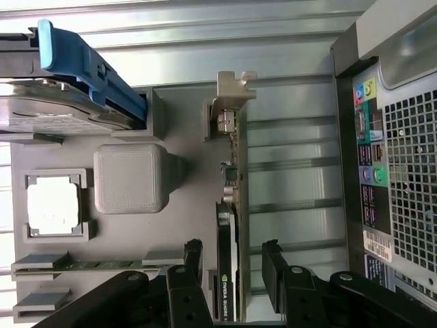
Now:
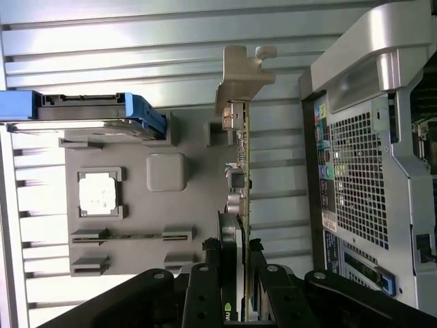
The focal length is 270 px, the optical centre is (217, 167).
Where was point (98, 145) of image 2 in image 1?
[56, 138]
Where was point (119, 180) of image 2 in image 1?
[84, 186]
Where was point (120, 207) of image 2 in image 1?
[85, 224]
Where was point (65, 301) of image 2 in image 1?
out of view
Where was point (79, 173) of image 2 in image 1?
[28, 176]
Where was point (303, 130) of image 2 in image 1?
[338, 117]
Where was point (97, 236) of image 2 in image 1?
[50, 265]
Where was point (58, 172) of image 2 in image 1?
[2, 176]
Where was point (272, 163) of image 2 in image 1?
[294, 163]
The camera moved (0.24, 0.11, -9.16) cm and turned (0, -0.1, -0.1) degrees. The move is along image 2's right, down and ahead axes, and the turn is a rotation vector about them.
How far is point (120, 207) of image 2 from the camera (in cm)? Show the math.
Same point in image 1: (85, 224)
Lens distortion: small
Corrected for the turn = (85, 224) rotated by (0, 0.1, 0.1) degrees = (85, 224)
Disparity in x = 85 − 120 = -35 px
Pixels from centre = 85 − 217 = -132 px
Depth = (focal length × move right − pixels from centre × move ahead) ÷ disparity = (270 × 0.24 − (-132) × (-9.16)) ÷ (-35) = (64.8 − 1209.12) ÷ (-35) = -1144.32 ÷ (-35) = 32.7 cm
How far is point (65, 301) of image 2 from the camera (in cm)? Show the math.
Same point in image 1: out of view, so can't triangulate
Depth ≈ 35.0 cm
